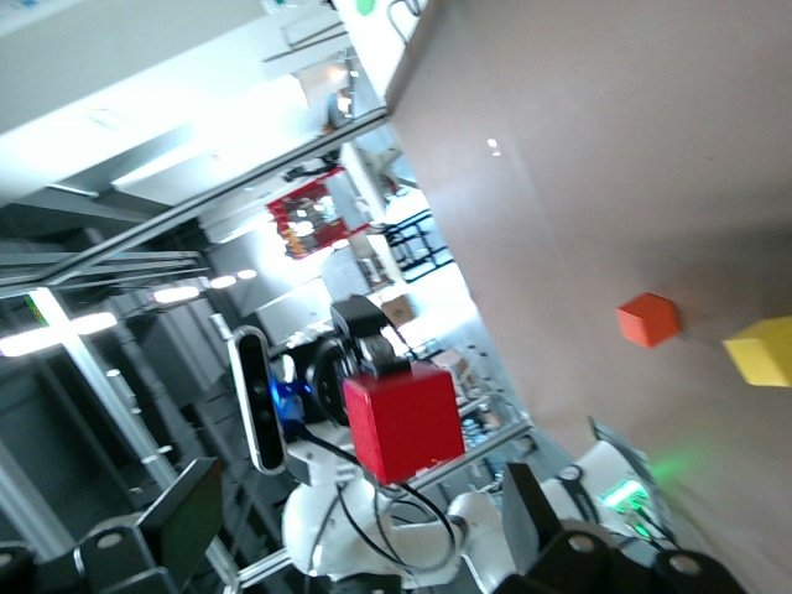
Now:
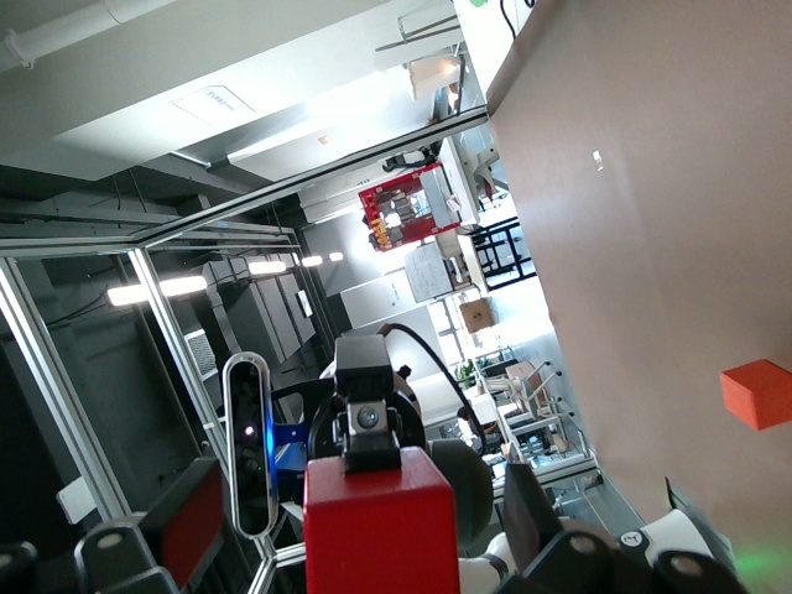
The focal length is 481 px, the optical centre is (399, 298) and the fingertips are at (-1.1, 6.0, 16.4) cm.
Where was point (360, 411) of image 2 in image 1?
[371, 342]
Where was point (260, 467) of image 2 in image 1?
[271, 415]
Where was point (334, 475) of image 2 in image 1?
[366, 382]
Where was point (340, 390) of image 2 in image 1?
[350, 332]
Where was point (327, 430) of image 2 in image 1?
[326, 375]
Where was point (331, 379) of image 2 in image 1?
[314, 341]
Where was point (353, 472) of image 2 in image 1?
[382, 375]
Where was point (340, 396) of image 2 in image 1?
[349, 338]
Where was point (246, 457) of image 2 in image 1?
[260, 408]
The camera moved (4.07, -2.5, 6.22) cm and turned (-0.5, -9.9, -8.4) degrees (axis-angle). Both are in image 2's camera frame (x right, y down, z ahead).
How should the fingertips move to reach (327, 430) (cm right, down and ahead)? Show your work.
In image 1: (326, 375)
Lens distortion: small
Corrected for the turn = (326, 375) rotated by (0.5, 9.9, 8.4) degrees = (399, 364)
Disparity in x = 399 - 327 = 72 px
Pixels from centre = 399 - 399 = 0 px
Depth = (focal length * move right - pixels from centre * move ahead) / disparity = (481 * 4.07 - 0 * 6.22) / 72 = (1957.67 - 0) / 72 = 1957.67 / 72 = 27.2 cm
Right of the camera = (x - centre x) * depth / focal length = (327 - 399) * 27.2 / 481 = -4.1 cm
Down from the camera = (y - centre y) * depth / focal length = (430 - 298) * 27.2 / 481 = 7.5 cm
Offset = (right, down, depth) - fingertips = (-4.1, 7.5, 27.2) - (-1.1, 6.0, 16.4) = (-3.0, 1.5, 10.8) cm
Between the fingers? no
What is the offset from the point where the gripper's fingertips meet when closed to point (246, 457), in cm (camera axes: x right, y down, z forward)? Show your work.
In image 1: (260, 408)
Lens distortion: small
Corrected for the turn = (260, 408) rotated by (0.5, 9.9, 8.4) degrees = (333, 385)
Disparity in x = 333 - 246 = 87 px
Pixels from centre = 333 - 399 = -66 px
Depth = (focal length * move right - pixels from centre * move ahead) / disparity = (481 * 4.07 - (-66) * 6.22) / 87 = (1957.67 - (-410.52)) / 87 = 2368.19 / 87 = 27.2 cm
Right of the camera = (x - centre x) * depth / focal length = (246 - 399) * 27.2 / 481 = -8.7 cm
Down from the camera = (y - centre y) * depth / focal length = (457 - 298) * 27.2 / 481 = 9.0 cm
Offset = (right, down, depth) - fingertips = (-8.7, 9.0, 27.2) - (-1.1, 6.0, 16.4) = (-7.6, 3.0, 10.8) cm
Between the fingers? no
